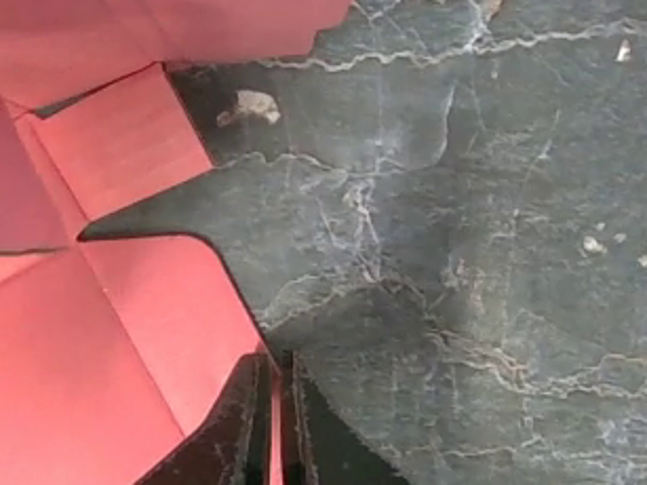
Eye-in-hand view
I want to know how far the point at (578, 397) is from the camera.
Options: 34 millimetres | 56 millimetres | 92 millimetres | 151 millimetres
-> 151 millimetres
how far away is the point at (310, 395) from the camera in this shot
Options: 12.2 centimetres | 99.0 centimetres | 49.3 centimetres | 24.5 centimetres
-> 12.2 centimetres
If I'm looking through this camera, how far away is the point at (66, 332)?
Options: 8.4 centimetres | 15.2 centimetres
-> 15.2 centimetres
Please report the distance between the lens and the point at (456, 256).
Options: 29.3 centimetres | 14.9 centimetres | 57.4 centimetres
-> 14.9 centimetres
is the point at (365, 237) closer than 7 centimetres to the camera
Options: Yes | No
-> No
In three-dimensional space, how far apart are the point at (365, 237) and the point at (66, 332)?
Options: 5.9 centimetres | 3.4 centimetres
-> 5.9 centimetres
